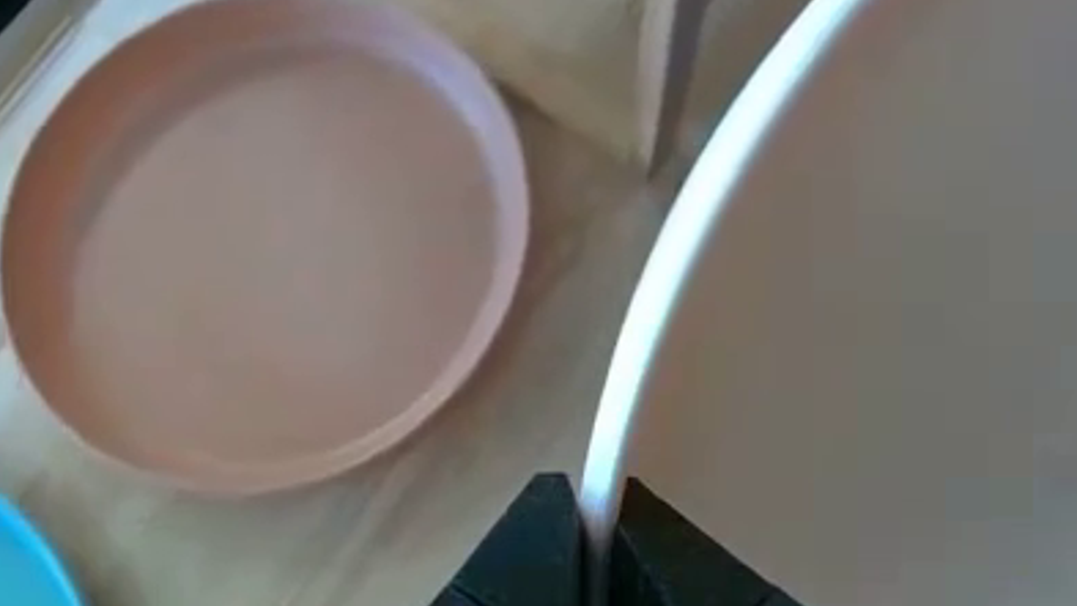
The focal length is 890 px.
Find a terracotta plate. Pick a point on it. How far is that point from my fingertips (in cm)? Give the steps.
Where the fingertips would meet: pixel (595, 519), depth ≈ 11.0 cm
Terracotta plate: pixel (267, 223), depth ≈ 32.4 cm
Ahead = object depth - fingertip depth = 32.4 - 11.0 = 21.4 cm
Right of the fingertips ≈ -10.0 cm
Down from the fingertips ≈ -7.0 cm
Total distance = sqrt(ahead^2 + right^2 + down^2) = sqrt(21.4^2 + (-10.0)^2 + (-7.0)^2) = 24.6 cm
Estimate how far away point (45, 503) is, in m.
0.303
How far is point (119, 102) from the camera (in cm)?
32.9
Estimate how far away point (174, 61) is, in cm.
33.2
